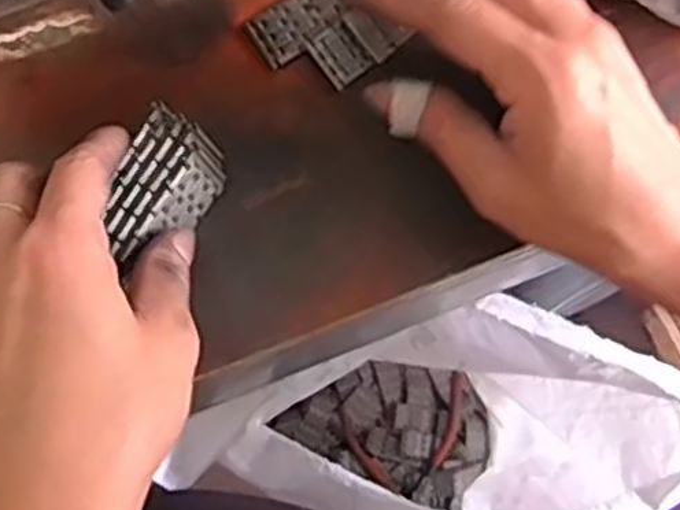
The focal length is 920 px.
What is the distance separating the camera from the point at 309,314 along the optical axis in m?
0.320

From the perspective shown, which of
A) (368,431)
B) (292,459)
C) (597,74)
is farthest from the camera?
(368,431)

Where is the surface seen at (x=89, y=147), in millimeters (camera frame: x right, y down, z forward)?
(-77, -33, 281)

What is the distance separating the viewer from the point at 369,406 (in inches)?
31.85

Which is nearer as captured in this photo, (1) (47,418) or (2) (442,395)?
(1) (47,418)

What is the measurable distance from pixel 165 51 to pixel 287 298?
0.103 meters

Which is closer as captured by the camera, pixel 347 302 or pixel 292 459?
pixel 347 302

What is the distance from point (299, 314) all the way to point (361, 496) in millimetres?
261

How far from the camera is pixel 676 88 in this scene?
0.346 metres

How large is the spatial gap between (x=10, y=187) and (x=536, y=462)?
53.0 centimetres

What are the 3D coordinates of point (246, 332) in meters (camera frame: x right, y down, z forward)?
(-0.032, 0.027, 0.315)

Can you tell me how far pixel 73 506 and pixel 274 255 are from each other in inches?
4.94

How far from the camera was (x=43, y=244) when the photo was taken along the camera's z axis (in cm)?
24.2

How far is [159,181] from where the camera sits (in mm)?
308

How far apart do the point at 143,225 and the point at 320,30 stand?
99 millimetres

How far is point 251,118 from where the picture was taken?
0.334m

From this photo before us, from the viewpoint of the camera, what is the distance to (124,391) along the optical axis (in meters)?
0.240

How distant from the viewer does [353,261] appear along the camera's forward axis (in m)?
0.326

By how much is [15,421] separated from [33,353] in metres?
0.018

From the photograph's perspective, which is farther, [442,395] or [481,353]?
[442,395]

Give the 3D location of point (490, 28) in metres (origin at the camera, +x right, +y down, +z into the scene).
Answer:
(0.044, -0.066, 0.270)

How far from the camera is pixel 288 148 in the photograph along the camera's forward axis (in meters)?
0.333

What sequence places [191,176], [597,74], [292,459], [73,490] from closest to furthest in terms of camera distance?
[73,490] → [597,74] → [191,176] → [292,459]
